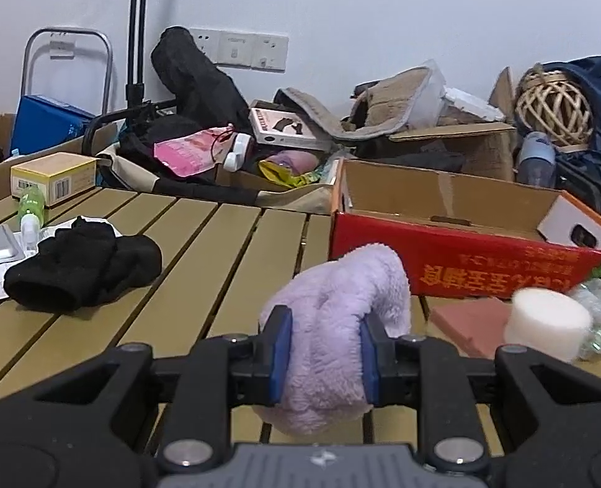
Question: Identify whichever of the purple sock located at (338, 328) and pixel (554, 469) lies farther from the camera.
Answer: I'd go with the purple sock located at (338, 328).

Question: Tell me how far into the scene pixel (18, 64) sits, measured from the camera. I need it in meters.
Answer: Its depth is about 1.106m.

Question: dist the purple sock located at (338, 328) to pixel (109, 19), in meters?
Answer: approx 1.223m

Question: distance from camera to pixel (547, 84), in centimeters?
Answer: It's roughly 92.0cm from the lens.

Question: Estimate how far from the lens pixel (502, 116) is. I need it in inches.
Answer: Pixel (502, 116) sits about 30.1in away.

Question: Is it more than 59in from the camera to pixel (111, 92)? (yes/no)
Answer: No.

